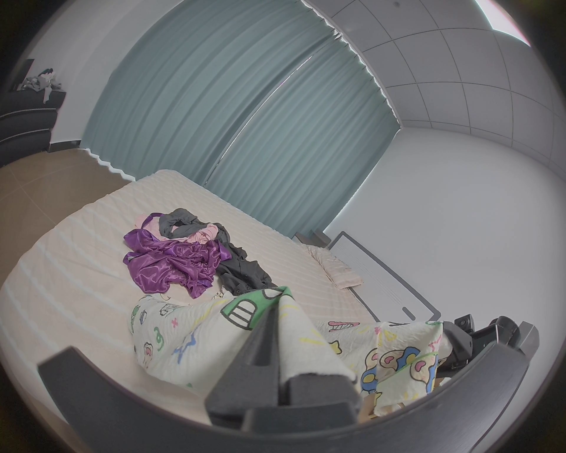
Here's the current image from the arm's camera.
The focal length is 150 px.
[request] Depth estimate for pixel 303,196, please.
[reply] ~74.0 in.
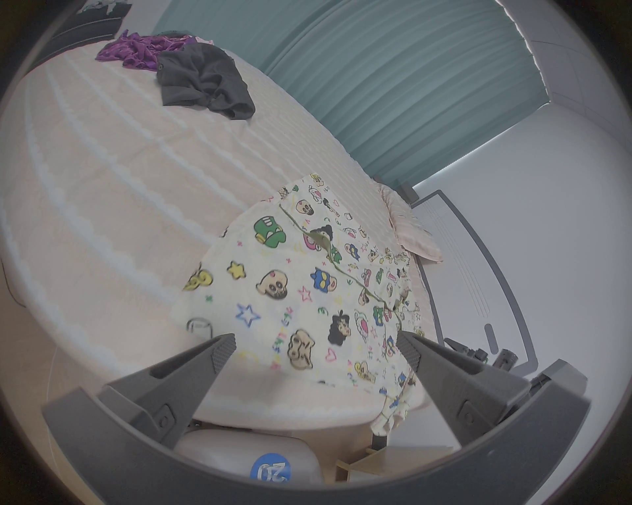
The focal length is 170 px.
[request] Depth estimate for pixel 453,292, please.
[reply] ~31.2 in.
